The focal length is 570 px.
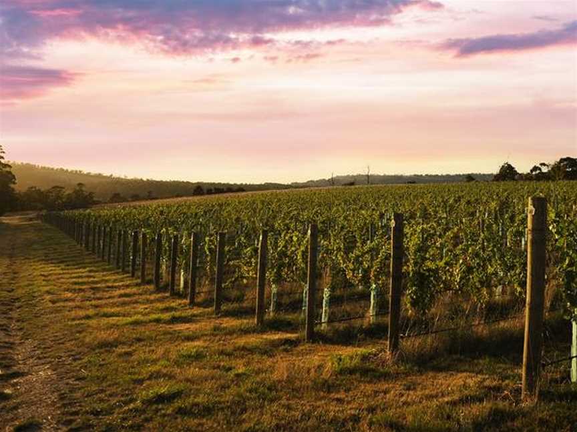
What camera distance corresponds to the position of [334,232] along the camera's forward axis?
17.4 metres

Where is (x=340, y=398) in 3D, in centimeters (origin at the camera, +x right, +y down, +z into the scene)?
(68, 237, 745)

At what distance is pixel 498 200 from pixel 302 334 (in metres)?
28.0

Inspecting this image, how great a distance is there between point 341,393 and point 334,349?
7.98 ft

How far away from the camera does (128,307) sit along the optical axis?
15062 millimetres

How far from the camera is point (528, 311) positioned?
277 inches

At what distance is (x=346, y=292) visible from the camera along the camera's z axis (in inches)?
620

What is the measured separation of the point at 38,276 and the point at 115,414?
16.5 metres

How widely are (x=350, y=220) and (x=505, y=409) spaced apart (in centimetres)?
1498

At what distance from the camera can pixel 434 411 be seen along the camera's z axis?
264 inches

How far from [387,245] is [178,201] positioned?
6565 cm

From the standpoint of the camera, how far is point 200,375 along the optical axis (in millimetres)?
8578

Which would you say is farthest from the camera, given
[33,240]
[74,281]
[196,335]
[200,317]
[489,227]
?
[33,240]

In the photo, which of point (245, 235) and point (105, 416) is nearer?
point (105, 416)

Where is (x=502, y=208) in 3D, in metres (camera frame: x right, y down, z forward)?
(12.25, -0.44, 32.88)

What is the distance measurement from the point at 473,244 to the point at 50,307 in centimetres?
1105

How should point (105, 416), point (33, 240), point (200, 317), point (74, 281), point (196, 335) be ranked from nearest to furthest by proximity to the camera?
1. point (105, 416)
2. point (196, 335)
3. point (200, 317)
4. point (74, 281)
5. point (33, 240)

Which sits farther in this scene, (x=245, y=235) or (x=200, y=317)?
(x=245, y=235)

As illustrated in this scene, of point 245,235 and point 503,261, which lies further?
point 245,235

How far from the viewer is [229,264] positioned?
1844cm

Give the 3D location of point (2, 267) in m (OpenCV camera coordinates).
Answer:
(-12.52, 2.26, 25.12)

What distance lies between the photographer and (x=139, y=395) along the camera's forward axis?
25.5 feet

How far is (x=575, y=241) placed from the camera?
29.9ft
